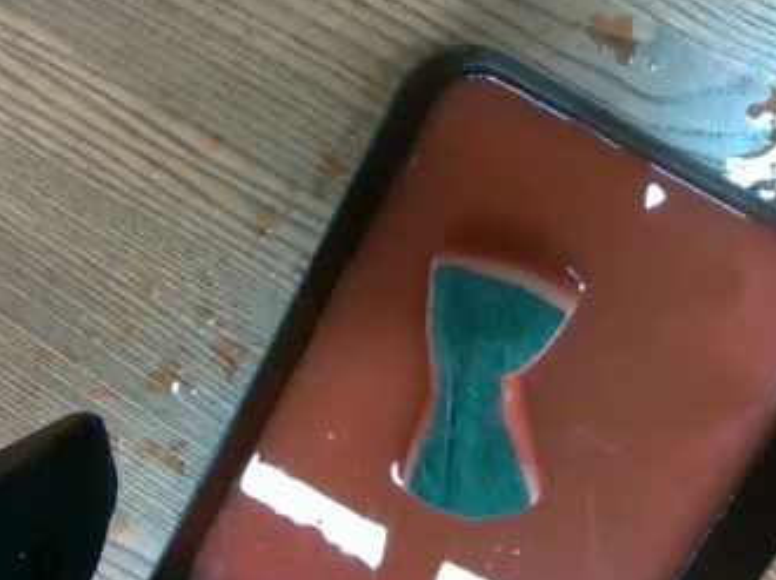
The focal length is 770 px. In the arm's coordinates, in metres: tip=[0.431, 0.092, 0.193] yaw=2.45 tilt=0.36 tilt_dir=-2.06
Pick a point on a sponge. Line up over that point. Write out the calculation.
Sponge: pixel (499, 306)
Going straight down, the gripper lands at: (522, 226)
Offset right in the picture ≈ -0.007 m
Offset up in the picture ≈ -0.024 m
Picture right, in the arm's axes = (cos(yaw), sin(yaw)) = (cos(2.45), sin(2.45)) = (-0.770, 0.638)
Picture up, in the arm's axes = (-sin(yaw), cos(yaw)) = (-0.638, -0.770)
Move = offset right × picture right + offset up × picture up = -0.007 × (-0.770, 0.638) + (-0.024) × (-0.638, -0.770) = (0.021, 0.014) m
Target = tip + move = (0.431, 0.092) + (0.021, 0.014) = (0.452, 0.106) m
Length of the move = √(0.021² + 0.014²) = 0.025 m
Lined up already (within 0.02 m)? 0.025 ≥ 0.02, so no
